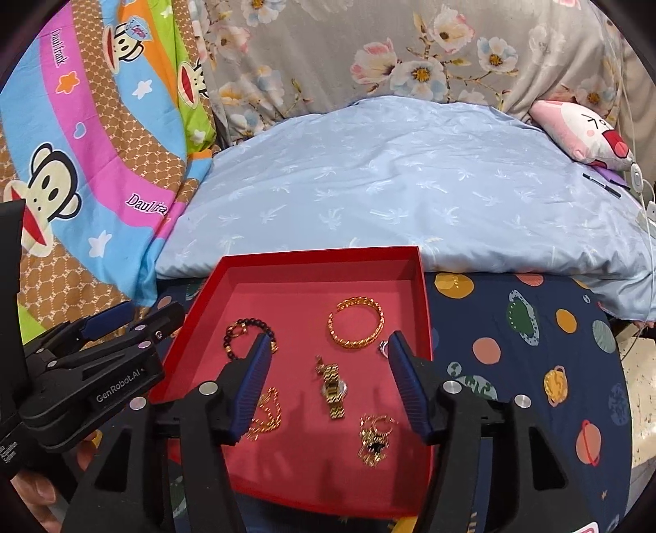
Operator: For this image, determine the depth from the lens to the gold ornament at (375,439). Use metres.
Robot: 0.170 meters.
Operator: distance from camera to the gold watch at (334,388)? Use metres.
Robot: Approximately 0.203 meters.
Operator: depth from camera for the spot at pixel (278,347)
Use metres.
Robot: I'd estimate 0.252 meters.
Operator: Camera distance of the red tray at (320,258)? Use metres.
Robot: Close to 0.282 meters.
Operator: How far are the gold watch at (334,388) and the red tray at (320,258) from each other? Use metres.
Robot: Estimated: 0.141 meters.
